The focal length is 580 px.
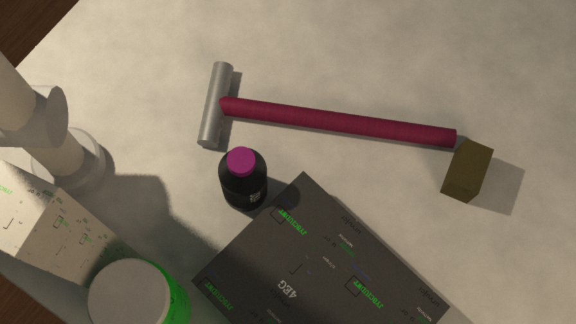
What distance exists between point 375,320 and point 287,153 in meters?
0.233

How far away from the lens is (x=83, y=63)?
771 mm

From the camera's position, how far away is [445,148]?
0.746 m

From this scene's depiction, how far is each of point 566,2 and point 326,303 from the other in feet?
1.813

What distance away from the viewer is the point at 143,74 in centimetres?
76.8

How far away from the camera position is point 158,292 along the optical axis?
0.536 meters

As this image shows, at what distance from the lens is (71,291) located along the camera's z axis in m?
0.674

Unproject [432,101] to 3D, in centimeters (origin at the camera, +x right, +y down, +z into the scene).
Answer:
(19.1, -8.0, 76.7)

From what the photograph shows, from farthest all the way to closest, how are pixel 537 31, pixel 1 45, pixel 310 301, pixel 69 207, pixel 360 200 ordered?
pixel 1 45
pixel 537 31
pixel 360 200
pixel 310 301
pixel 69 207

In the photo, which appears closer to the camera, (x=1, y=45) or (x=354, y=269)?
(x=354, y=269)

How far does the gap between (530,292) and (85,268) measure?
0.499 metres

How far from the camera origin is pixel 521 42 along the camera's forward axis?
801 millimetres

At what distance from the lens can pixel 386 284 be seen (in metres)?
0.634

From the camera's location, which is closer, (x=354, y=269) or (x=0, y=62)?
(x=0, y=62)

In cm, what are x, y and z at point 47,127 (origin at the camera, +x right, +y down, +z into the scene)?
(-22.8, -3.3, 55.3)

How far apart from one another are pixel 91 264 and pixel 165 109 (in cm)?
26.6

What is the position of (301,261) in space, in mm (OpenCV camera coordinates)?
(15, 109, 639)

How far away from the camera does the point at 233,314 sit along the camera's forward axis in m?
0.619

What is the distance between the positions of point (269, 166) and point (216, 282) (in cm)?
16.9

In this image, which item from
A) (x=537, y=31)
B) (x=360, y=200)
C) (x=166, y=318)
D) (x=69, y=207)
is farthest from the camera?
(x=537, y=31)

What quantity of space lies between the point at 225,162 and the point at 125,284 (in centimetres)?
16.9

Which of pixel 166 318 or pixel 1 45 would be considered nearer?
pixel 166 318

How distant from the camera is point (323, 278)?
0.634 meters
